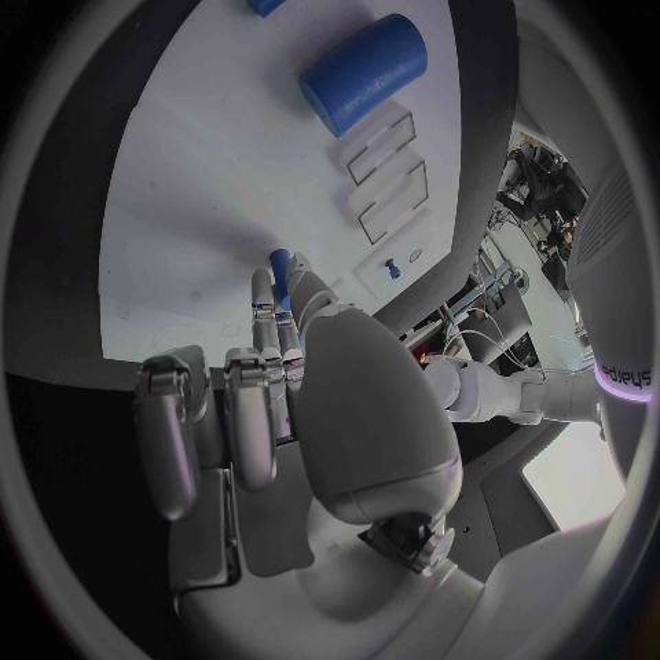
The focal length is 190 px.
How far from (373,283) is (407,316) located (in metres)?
0.32

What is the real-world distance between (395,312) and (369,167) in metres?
0.36

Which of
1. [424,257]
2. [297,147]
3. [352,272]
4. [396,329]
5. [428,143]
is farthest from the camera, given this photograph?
[396,329]

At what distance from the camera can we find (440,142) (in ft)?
0.39

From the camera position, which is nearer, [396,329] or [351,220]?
[351,220]

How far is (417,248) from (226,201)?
0.777ft

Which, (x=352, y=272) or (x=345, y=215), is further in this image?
(x=352, y=272)

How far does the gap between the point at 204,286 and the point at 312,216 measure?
3.83 inches

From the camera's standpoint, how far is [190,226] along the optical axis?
8.7 cm

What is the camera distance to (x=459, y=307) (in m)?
1.24

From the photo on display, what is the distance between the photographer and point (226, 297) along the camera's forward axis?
0.15 meters

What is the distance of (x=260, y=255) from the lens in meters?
0.13

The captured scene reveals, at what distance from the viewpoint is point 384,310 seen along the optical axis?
38.7cm

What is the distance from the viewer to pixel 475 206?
8.62 inches

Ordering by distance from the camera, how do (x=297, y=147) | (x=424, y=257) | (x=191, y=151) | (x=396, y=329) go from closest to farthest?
(x=191, y=151) → (x=297, y=147) → (x=424, y=257) → (x=396, y=329)

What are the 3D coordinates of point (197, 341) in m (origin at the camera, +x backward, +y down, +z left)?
(-0.178, 0.011, 0.144)

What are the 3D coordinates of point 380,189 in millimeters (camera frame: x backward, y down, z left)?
(-124, -87, -42)

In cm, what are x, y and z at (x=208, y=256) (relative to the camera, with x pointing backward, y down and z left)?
(-10.9, -4.0, 8.1)

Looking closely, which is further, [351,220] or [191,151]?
[351,220]

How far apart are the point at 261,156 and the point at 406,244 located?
18.5 centimetres

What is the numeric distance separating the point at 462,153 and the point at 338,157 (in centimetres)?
15.4

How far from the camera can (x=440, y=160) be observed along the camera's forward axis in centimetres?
13.4

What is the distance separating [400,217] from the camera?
0.18 m
